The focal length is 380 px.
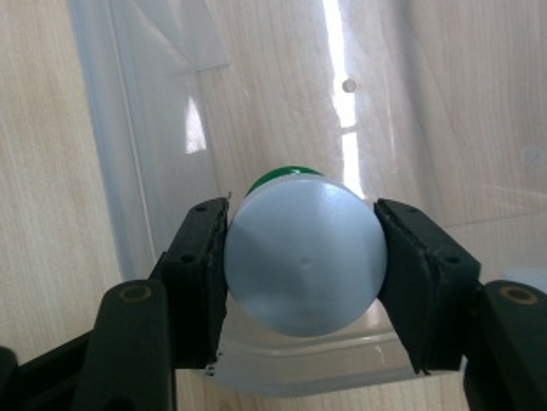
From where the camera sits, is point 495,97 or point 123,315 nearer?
point 123,315

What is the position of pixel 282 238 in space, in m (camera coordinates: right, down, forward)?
(0.002, 0.008, 0.086)

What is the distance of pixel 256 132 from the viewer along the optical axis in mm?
176

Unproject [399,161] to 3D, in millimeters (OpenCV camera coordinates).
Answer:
(59, -20, 178)

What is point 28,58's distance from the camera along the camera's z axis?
17.3 centimetres

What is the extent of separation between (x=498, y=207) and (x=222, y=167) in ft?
0.43

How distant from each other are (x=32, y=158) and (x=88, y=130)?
0.03 m

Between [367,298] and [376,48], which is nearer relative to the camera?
[367,298]

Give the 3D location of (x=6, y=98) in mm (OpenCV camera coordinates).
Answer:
(-126, -50, 175)

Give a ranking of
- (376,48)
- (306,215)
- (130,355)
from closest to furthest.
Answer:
(130,355), (306,215), (376,48)

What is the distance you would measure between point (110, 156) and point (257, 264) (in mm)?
122

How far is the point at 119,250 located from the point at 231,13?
0.12 metres

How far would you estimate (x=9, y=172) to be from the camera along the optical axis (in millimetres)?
179

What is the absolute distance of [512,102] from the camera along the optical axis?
0.17m

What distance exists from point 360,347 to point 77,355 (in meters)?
0.15

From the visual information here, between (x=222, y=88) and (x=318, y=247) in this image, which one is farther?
(x=222, y=88)

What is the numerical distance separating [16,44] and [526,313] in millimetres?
215

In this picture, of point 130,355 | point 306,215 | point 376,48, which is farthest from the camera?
point 376,48

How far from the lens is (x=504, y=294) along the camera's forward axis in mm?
67

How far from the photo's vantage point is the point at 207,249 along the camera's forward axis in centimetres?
7.8

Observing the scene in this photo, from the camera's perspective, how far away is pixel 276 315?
0.09 meters

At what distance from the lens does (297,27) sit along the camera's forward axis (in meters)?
0.17

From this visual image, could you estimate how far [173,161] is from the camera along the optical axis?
0.585 feet
